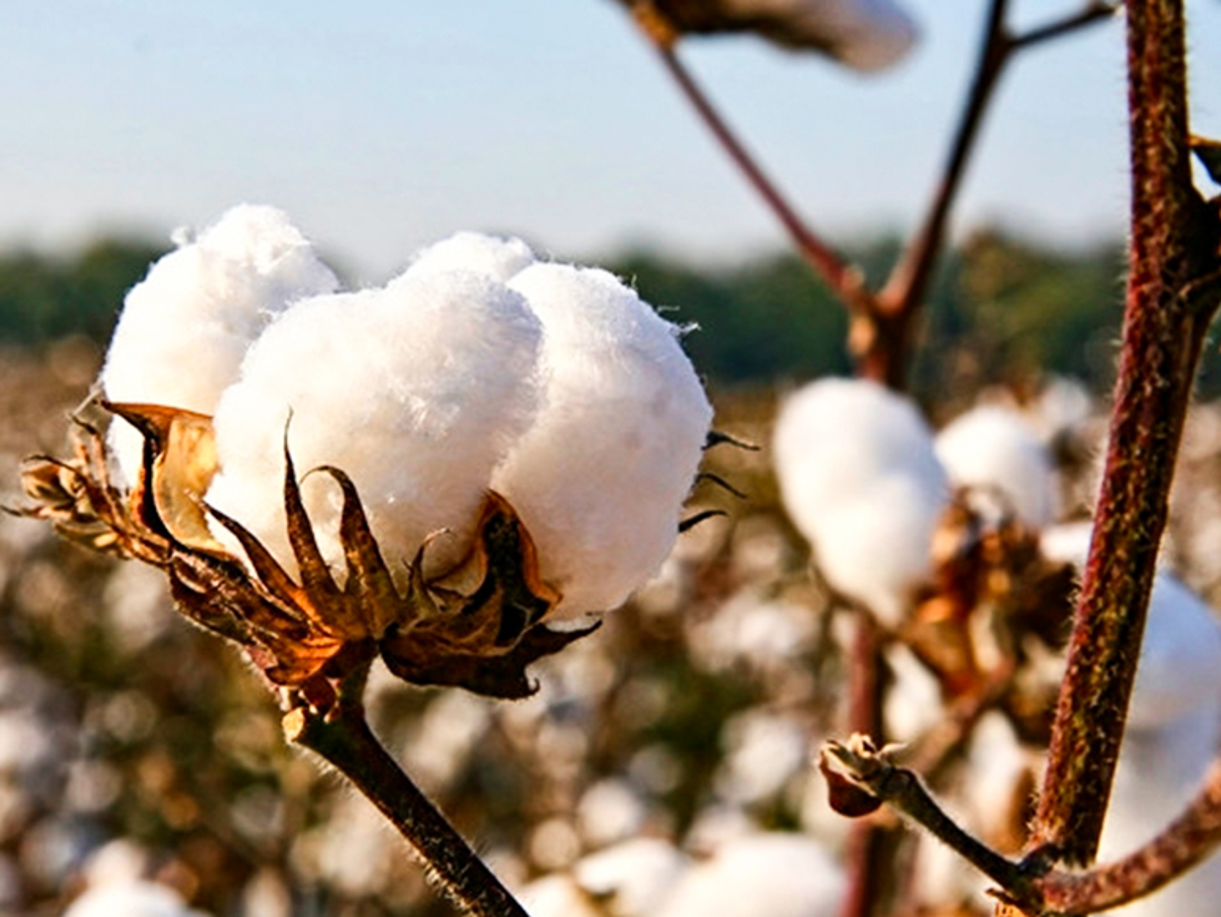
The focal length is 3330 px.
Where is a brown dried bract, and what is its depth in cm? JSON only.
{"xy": [308, 602], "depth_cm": 40.7}
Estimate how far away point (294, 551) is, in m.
0.404
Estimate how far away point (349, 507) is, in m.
0.400
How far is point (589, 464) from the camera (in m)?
0.412
